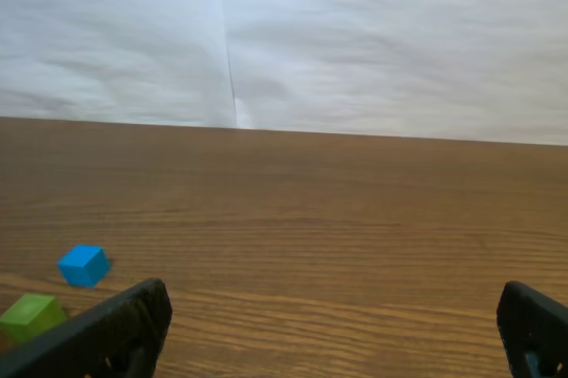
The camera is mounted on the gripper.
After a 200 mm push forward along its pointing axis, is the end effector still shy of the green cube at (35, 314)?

No.

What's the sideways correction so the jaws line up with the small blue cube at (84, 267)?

Left 227 mm.

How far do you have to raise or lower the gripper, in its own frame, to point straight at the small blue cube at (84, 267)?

Down 132 mm.

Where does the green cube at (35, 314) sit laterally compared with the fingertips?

Left 229 mm.

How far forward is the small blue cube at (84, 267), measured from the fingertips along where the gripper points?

Around 162 mm.

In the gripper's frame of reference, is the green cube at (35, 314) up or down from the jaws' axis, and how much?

Down 132 mm.

